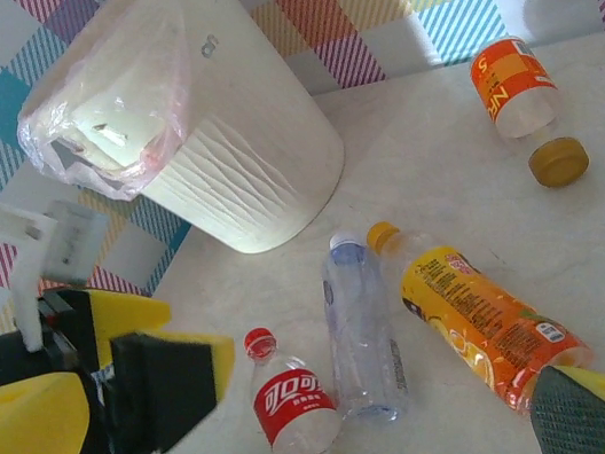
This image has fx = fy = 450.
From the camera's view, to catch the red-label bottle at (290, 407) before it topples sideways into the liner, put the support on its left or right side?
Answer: left
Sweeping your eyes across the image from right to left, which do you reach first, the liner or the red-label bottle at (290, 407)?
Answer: the red-label bottle
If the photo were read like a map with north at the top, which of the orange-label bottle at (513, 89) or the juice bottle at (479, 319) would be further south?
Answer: the juice bottle
